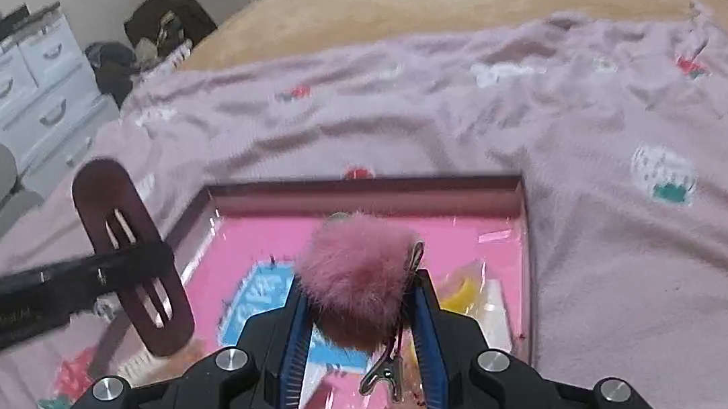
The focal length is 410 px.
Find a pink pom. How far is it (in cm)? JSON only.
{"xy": [352, 270], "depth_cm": 10.4}
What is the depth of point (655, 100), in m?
0.35
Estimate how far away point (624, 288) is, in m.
0.23
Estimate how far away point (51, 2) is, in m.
1.46
